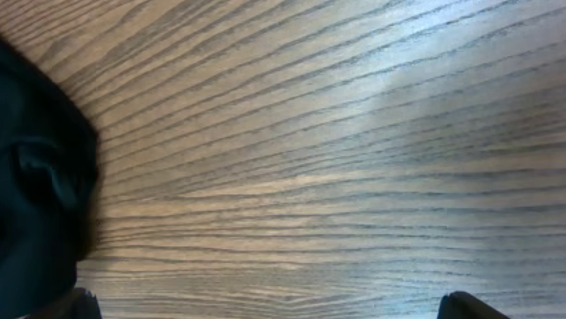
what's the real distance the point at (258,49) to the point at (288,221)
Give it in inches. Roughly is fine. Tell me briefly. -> The distance separating the point at (258,49) and the point at (288,221) is roughly 4 inches.
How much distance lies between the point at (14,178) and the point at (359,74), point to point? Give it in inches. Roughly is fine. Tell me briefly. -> Measured point to point, the point at (14,178) and the point at (359,74) are 9 inches apart.
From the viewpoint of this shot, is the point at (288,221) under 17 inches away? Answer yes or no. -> yes
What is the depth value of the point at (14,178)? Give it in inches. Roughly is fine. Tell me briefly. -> The estimated depth of the point at (14,178) from the camera is 11 inches.
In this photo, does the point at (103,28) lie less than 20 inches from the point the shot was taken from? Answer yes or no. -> yes
